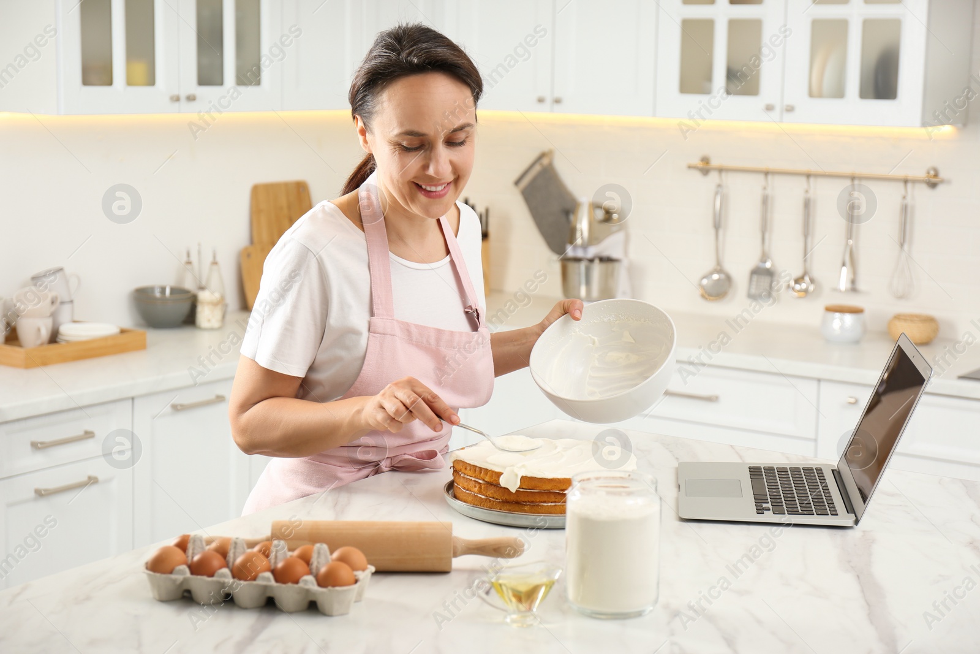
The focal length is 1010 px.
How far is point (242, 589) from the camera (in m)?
1.099
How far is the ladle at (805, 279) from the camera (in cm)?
337.5
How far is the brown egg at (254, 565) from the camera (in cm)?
110.9
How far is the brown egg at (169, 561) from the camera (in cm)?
111.0
